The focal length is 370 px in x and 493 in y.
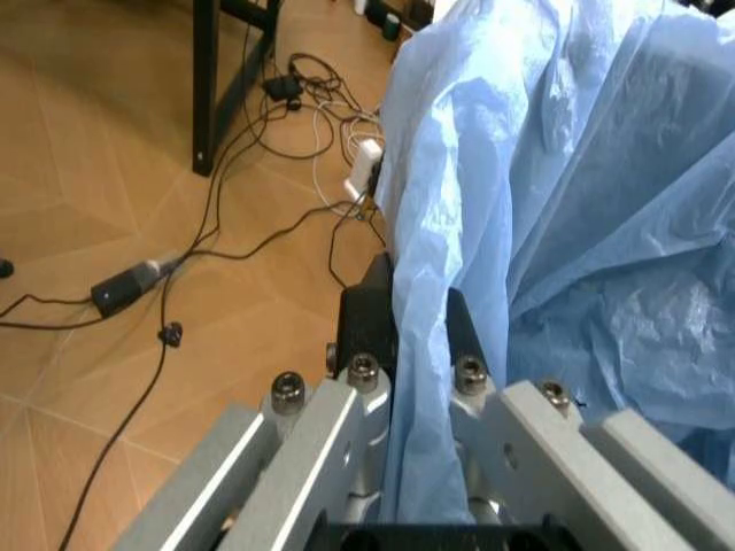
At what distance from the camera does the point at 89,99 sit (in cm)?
119.8

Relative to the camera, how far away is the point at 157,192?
1.10 meters

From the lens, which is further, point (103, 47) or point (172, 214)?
point (103, 47)

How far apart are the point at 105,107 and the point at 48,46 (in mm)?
297

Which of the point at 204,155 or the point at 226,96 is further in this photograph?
the point at 226,96

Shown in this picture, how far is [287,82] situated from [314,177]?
0.44 meters

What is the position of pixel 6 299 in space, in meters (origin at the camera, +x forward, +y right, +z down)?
(0.816, -0.805, 0.036)

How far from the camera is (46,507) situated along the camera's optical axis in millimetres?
666

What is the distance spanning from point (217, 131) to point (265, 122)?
0.24 m

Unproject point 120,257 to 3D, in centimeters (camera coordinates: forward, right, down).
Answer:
(95.5, -64.5, -3.9)

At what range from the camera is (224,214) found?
3.749 feet

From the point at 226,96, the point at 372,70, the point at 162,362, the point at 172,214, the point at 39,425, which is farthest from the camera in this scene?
the point at 372,70

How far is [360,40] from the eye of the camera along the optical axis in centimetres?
211.4

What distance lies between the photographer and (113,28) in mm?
1420

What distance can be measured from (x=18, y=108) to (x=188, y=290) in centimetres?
70.0

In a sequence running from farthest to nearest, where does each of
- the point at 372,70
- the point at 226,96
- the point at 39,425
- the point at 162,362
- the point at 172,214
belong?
the point at 372,70 → the point at 226,96 → the point at 172,214 → the point at 162,362 → the point at 39,425

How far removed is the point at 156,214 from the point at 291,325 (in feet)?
1.52

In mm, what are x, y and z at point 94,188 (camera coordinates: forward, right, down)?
(1032, -769, -188)

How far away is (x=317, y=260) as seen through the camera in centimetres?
117.3

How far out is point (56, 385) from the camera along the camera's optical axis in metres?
0.77

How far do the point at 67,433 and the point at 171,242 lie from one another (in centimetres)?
43.0

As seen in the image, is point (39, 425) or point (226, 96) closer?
point (39, 425)

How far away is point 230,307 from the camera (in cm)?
99.1
